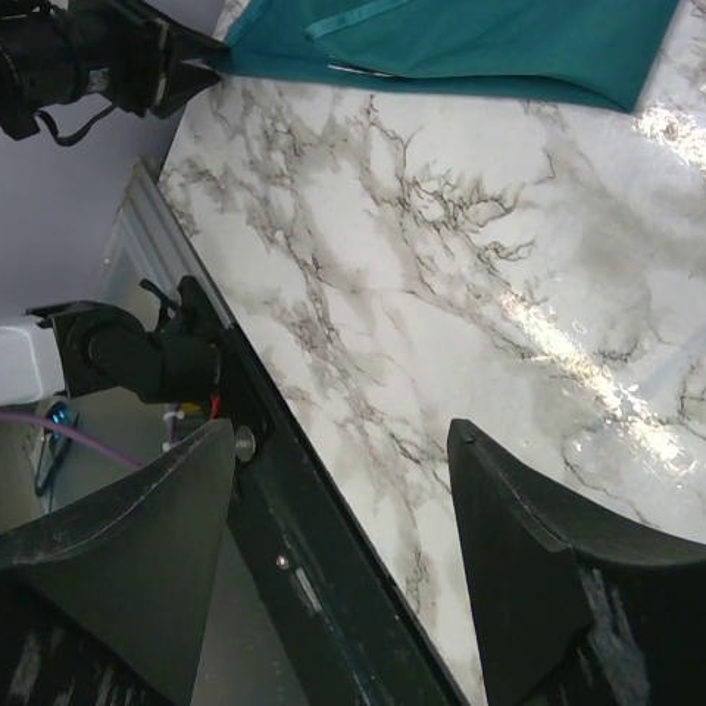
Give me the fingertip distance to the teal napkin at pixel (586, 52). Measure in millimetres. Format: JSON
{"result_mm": 241}

